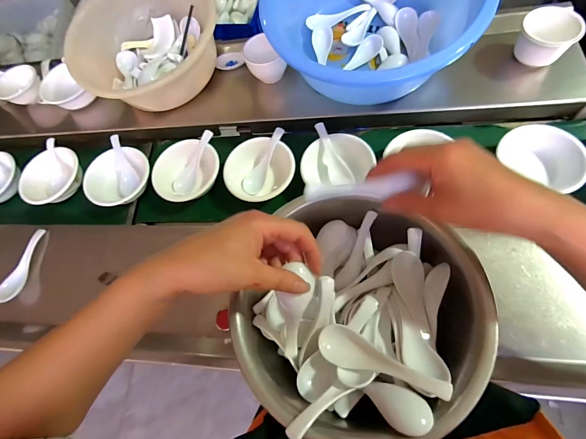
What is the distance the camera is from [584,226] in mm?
208

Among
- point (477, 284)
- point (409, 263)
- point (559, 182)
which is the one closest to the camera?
point (477, 284)

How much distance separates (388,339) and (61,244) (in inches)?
21.86

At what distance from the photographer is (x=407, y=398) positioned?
276 mm

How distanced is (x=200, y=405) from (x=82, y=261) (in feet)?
2.972

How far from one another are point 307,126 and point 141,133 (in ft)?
1.218

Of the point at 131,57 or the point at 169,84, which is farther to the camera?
the point at 131,57

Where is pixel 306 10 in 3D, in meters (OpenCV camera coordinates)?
(0.025, -0.389, 0.555)

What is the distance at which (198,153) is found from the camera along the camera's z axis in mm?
517

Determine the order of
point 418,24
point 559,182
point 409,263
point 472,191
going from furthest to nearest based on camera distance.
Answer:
1. point 418,24
2. point 559,182
3. point 409,263
4. point 472,191

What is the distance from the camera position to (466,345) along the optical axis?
285 millimetres

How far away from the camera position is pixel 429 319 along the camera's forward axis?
1.069 feet

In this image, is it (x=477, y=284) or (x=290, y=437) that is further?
(x=477, y=284)

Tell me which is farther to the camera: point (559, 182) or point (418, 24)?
point (418, 24)

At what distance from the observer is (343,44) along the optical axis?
1.751ft

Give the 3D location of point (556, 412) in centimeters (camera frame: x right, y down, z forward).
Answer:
(87.7, 64.2, 105.6)

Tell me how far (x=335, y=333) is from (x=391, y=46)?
1.546ft

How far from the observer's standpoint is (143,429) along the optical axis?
48.45 inches

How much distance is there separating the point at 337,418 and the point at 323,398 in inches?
1.46

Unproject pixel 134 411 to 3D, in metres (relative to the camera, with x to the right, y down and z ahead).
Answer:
(-0.633, 0.765, 1.253)

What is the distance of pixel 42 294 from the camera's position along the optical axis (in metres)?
0.513

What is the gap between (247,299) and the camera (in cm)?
34.3

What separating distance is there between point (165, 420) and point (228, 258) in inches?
52.07
